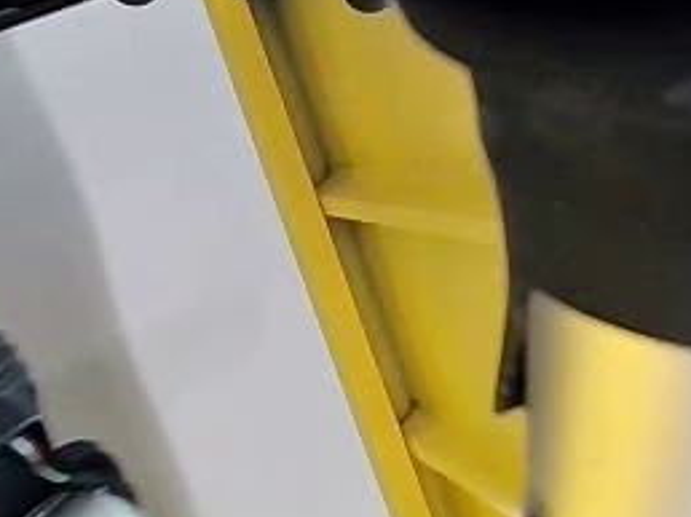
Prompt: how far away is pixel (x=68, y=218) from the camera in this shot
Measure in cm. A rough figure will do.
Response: 82 centimetres

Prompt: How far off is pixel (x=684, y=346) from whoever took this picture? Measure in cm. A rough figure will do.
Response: 7 centimetres

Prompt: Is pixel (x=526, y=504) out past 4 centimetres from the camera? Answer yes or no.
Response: Yes

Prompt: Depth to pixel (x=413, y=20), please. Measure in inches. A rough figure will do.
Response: 3 inches

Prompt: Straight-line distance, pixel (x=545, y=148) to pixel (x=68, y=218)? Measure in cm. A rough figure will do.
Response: 81 centimetres

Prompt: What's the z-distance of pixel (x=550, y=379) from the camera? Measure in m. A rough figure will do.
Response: 0.08 metres

